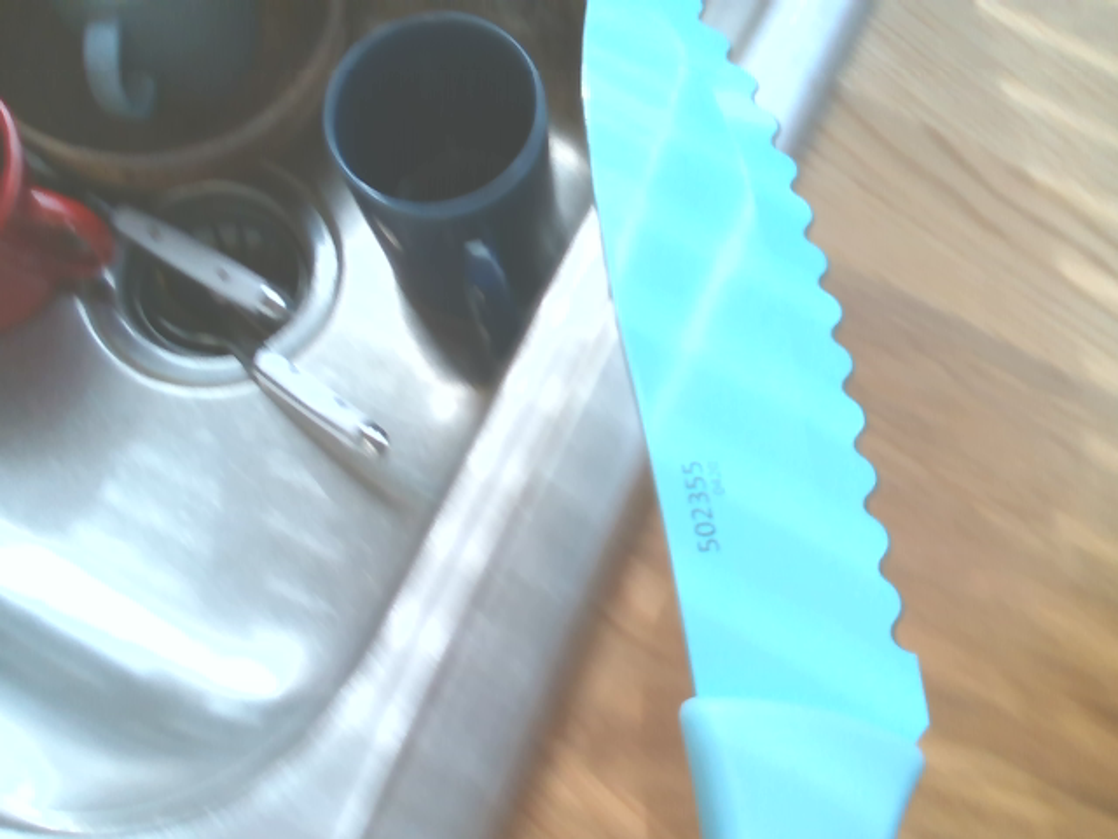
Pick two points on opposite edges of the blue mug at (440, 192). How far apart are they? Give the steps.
True size ≈ 8.4 cm
Endpoints: (372, 228), (548, 137)
Size in the image = √((548 - 372)² + (228 - 137)²) = 198 px
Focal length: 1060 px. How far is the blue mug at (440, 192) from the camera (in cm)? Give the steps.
Depth = focal length · true size / size in the image = 1060 · 8.4 / 198 = 45.0 cm
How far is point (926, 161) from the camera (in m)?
0.294
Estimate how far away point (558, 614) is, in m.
0.258
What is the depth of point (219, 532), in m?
0.478
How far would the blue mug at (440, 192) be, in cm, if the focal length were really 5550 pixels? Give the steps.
Depth = focal length · true size / size in the image = 5550 · 8.4 / 198 = 235.5 cm
